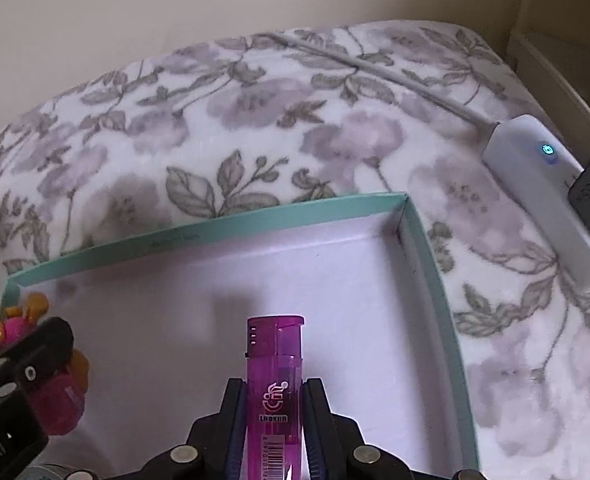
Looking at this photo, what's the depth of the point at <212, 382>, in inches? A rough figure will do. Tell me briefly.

The point at <212, 382> lies at roughly 6 in from the camera.

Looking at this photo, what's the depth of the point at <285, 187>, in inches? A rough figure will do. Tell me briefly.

The point at <285, 187> lies at roughly 8 in from the camera.

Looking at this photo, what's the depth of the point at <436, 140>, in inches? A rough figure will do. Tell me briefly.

The point at <436, 140> lies at roughly 9 in from the camera.

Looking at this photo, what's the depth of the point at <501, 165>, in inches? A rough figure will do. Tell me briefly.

The point at <501, 165> lies at roughly 8 in from the camera.

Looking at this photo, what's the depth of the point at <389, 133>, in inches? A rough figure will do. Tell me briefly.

The point at <389, 133> lies at roughly 9 in from the camera.

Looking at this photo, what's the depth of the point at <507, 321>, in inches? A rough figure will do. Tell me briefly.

The point at <507, 321> lies at roughly 6 in from the camera.

